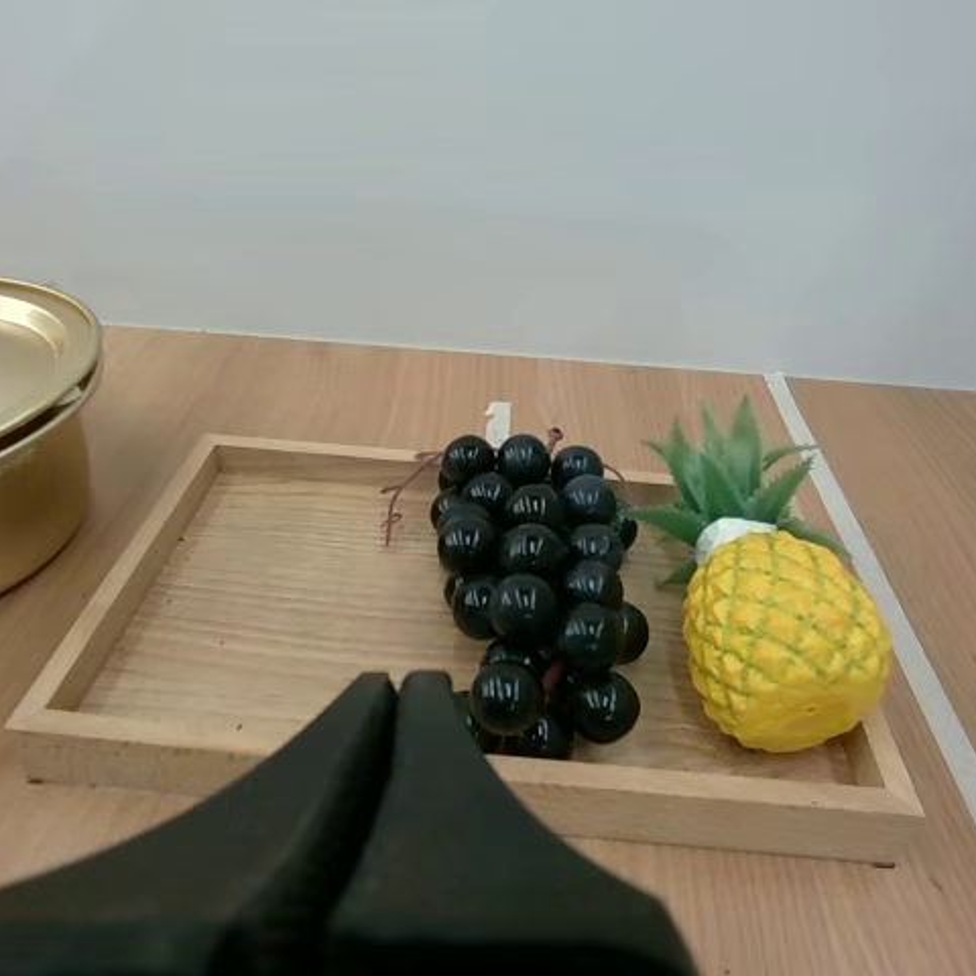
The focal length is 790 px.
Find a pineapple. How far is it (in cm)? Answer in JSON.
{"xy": [785, 635], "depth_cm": 21.8}
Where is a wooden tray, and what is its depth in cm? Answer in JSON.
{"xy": [257, 590], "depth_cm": 29.5}
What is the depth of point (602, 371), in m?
0.47
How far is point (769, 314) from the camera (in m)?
0.46
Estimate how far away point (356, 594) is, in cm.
29.7
